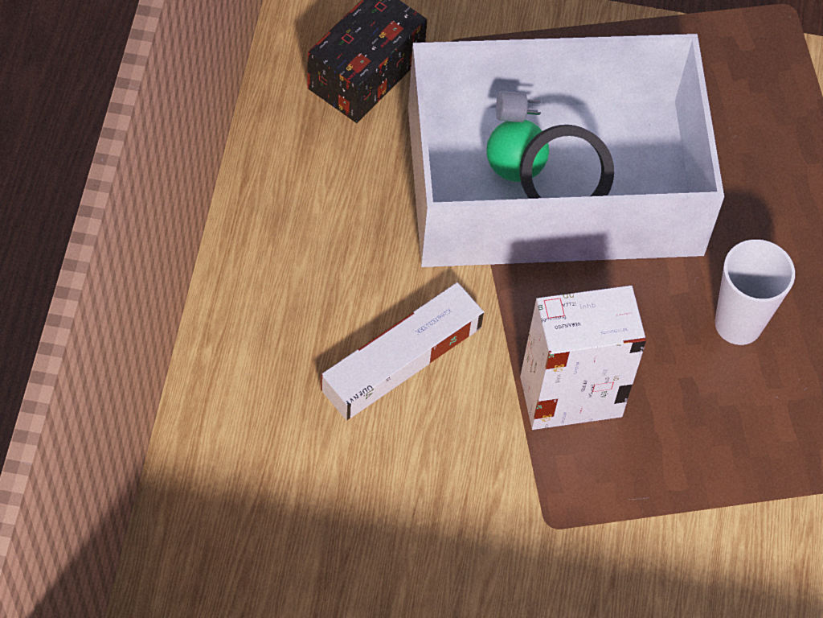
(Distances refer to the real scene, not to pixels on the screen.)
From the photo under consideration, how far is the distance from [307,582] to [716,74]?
74.8 cm

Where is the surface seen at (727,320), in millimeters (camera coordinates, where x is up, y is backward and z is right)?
(-12, -2109, 322)

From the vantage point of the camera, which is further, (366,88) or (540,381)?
(366,88)

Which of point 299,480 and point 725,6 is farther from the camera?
point 725,6

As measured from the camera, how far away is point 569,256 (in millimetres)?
2174

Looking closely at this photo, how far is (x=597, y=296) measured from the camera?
197.1 cm

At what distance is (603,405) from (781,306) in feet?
0.79

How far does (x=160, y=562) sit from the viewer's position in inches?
78.93

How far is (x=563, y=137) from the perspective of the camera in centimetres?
225.3

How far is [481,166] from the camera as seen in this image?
2.23 metres

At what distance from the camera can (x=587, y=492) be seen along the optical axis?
205.9cm

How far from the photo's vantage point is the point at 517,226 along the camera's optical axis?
2.11m

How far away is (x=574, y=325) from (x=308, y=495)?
318mm

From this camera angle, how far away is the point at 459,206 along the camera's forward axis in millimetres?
2069

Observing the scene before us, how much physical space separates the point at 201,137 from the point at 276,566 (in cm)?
42.8

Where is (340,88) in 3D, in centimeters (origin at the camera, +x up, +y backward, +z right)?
(23.6, -221.9, -7.6)

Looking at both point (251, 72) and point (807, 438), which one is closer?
point (807, 438)
